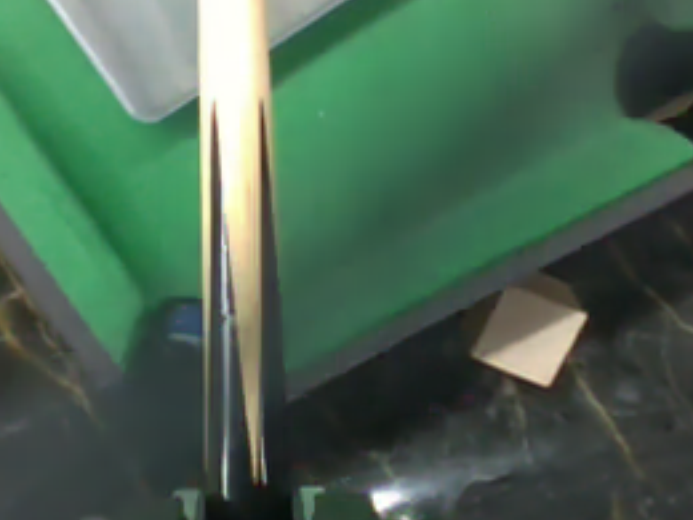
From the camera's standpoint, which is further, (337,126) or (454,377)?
(454,377)

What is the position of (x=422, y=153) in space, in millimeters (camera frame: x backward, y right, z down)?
(-372, 23, -33)

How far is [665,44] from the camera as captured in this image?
365 mm

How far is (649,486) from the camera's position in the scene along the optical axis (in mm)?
477

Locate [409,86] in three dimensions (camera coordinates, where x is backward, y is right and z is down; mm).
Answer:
(-365, 19, -53)

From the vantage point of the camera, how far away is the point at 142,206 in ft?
1.23

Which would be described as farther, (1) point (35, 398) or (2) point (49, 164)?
(1) point (35, 398)

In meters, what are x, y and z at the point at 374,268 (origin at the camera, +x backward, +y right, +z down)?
(-0.379, 0.009, 0.002)

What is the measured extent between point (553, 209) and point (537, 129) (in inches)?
1.01

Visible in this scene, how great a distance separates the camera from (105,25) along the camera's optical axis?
345 millimetres

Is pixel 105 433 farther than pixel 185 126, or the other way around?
pixel 105 433

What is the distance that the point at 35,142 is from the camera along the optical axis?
35.9cm

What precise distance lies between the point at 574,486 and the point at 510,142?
0.541ft

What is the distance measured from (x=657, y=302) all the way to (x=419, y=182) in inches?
4.90

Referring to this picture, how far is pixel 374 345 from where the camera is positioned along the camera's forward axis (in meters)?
0.38

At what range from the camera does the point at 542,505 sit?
47.9cm

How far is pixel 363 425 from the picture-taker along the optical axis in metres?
0.47

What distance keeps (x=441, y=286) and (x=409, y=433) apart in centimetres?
11.2

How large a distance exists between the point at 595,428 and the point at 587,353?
0.100 feet

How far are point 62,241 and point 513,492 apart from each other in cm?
21.0

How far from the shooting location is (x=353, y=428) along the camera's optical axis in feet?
1.53
